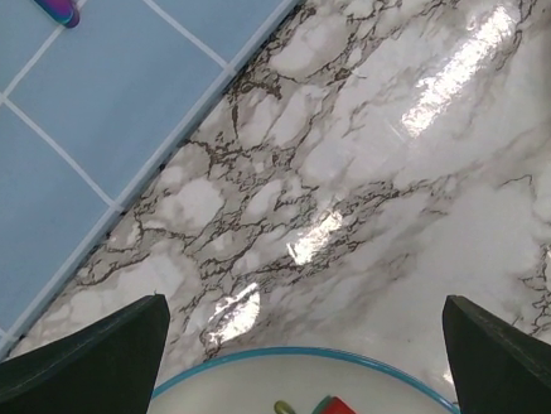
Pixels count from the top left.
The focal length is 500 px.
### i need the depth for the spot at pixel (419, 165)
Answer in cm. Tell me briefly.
The depth of the spot at pixel (419, 165) is 22.5 cm.

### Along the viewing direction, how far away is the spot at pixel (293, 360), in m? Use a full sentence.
The z-distance from the camera to the spot at pixel (293, 360) is 0.199 m.

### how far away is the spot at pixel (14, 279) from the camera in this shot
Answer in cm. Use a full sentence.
The camera is separated from the spot at pixel (14, 279) by 24.9 cm.

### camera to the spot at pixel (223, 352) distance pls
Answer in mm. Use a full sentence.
Looking through the camera, the spot at pixel (223, 352) is about 234 mm away.

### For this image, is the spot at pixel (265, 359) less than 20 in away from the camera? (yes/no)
Yes.

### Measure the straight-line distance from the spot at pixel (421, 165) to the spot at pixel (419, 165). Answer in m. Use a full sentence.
Measured in 3D, the distance from the spot at pixel (421, 165) to the spot at pixel (419, 165) is 0.001 m.

